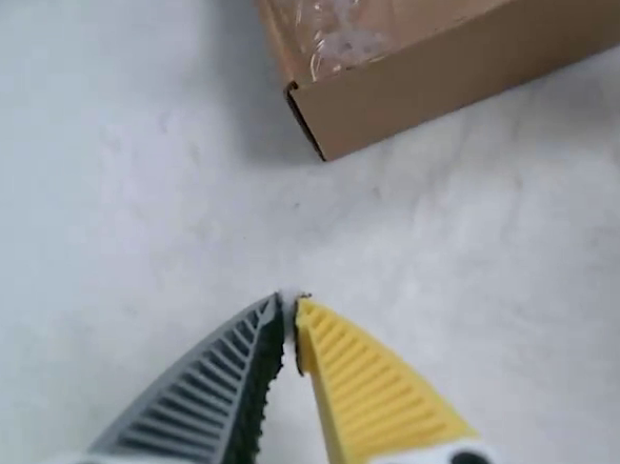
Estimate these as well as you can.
How far away does the surface at <0, 212> sit from the point where this was shot? Round it.
Answer:
29 centimeters
I'd like the distance from the camera to the surface at <73, 275>. Round it.
Answer:
25 centimeters
Which sits in front relative to the camera, the surface at <378, 32> or the surface at <601, 212>?
Answer:
the surface at <601, 212>
i need the depth for the surface at <463, 301>
Round it.
Answer:
18 centimeters
Which sits in front relative to the camera, the surface at <247, 333> or the surface at <521, 0>?
Answer:
the surface at <247, 333>
The surface at <601, 212> is how far from the surface at <378, 32>? Round it.
Answer:
14 centimeters
